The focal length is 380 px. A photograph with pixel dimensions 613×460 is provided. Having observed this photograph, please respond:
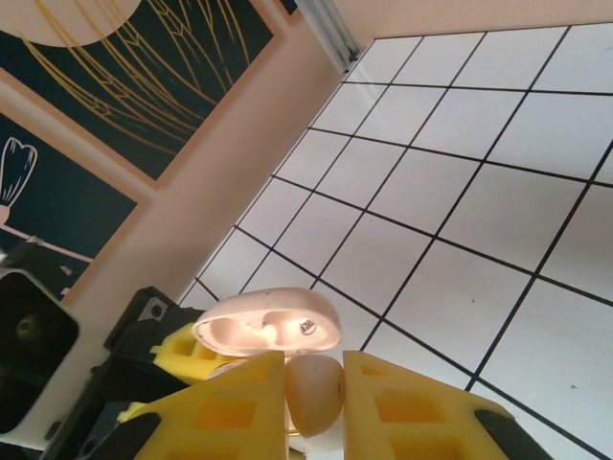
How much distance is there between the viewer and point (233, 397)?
2.74 inches

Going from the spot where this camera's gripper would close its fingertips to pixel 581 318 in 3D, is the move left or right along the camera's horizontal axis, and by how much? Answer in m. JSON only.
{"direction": "right", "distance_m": 0.208}

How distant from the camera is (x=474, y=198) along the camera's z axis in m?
0.388

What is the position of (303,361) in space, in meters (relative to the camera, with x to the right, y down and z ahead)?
(-0.001, 0.030, 0.089)

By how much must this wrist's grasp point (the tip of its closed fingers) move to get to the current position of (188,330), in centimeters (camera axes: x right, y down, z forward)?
(-5.0, 0.4, 5.9)

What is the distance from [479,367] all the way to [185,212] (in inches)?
19.11

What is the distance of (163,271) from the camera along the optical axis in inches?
24.75

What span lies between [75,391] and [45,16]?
48.1 cm

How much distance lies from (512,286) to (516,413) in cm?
10.2

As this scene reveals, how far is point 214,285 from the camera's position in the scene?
1.806 ft

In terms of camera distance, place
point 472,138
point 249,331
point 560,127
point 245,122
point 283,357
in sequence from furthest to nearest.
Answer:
point 245,122 → point 472,138 → point 560,127 → point 249,331 → point 283,357

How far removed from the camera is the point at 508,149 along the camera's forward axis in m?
0.395

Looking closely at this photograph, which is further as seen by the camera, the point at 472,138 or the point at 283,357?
the point at 472,138

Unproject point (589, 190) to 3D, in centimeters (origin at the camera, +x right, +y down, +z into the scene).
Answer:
(24.9, -3.8, 32.9)

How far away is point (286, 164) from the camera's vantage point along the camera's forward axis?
1.980 ft

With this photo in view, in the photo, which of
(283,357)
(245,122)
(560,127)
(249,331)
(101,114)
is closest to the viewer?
(283,357)

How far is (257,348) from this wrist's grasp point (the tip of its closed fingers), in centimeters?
4.1

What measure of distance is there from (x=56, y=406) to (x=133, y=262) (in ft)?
1.588

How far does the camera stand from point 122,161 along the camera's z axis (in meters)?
0.542

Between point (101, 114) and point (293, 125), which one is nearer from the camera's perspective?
point (101, 114)

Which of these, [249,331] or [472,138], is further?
[472,138]

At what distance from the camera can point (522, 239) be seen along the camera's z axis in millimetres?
340

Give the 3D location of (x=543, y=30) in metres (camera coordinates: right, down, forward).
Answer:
(0.285, -0.245, 0.450)

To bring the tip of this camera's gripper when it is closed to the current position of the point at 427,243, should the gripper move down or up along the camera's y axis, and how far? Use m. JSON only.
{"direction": "up", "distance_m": 0.024}

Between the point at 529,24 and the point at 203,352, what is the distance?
21.31 inches

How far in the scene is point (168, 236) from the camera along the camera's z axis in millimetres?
616

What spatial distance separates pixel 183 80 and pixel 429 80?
0.355 meters
